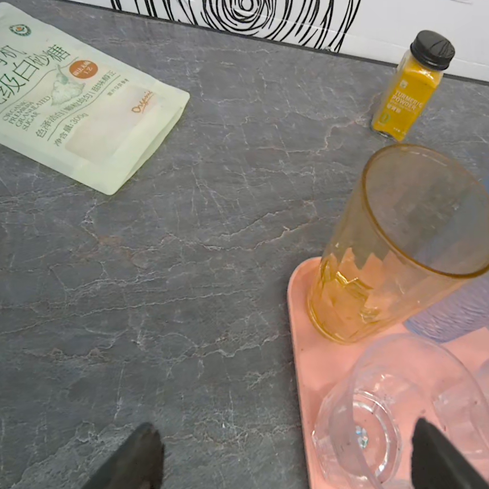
Q1. Filling the blank in 'the yellow bottle seen at (x=430, y=54) is to the ___ of the pale pouch', which word makes it true, left or right?
A1. Right

Q2. If image x increased to the left instead, would the x of the pale pouch minus the x of the yellow bottle seen at (x=430, y=54) be negative or positive?
A2. Positive

Q3. Claim one: the pale pouch is bigger than the yellow bottle seen at (x=430, y=54). Claim two: the yellow bottle seen at (x=430, y=54) is bigger than the pale pouch. Which claim is true, claim one or claim two?
A3. Claim one

Q4. Would a computed width ratio of the pale pouch over the yellow bottle seen at (x=430, y=54) above one be a mistake?
A4. No

